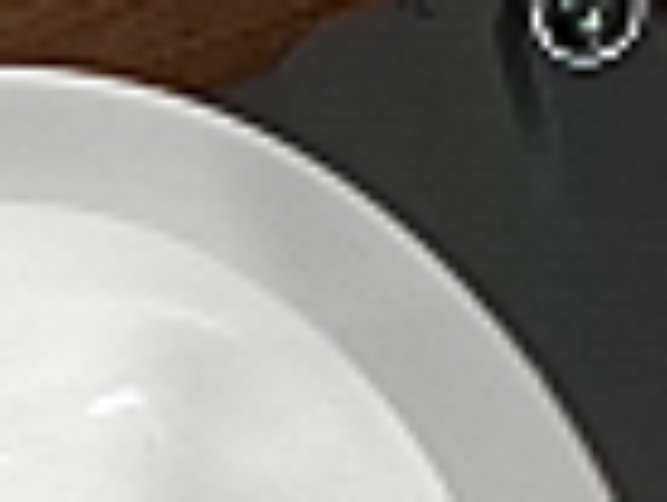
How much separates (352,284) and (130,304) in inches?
1.61

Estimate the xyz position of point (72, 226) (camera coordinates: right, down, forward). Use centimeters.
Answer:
(-4.2, -0.4, 14.3)

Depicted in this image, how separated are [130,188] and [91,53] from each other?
0.639 m

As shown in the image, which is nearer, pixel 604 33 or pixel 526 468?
pixel 526 468

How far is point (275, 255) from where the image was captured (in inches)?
5.29

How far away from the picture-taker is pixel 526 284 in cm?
41.9

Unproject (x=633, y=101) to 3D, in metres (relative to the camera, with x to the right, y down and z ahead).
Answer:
(0.145, -0.073, 0.415)

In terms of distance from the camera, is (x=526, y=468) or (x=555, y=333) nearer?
(x=526, y=468)

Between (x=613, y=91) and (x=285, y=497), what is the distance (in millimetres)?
334

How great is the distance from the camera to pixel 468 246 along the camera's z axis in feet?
1.427

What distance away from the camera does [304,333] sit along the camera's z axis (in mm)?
140

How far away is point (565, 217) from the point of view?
1.370 ft

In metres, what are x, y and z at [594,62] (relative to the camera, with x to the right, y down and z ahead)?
(0.129, -0.094, 0.425)

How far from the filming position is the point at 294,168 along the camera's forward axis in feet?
0.418

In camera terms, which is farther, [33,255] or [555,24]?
[555,24]

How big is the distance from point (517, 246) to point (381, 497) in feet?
0.986

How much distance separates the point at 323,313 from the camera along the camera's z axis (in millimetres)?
135

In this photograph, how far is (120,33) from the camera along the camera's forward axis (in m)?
0.713

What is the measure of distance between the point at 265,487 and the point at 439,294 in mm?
45

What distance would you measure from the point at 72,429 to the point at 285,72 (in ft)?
1.269

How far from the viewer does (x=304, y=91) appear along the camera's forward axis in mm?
502

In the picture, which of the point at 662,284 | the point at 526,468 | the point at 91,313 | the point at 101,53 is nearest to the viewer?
the point at 526,468

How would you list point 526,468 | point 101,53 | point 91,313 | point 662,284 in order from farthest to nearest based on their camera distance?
point 101,53 > point 662,284 > point 91,313 > point 526,468
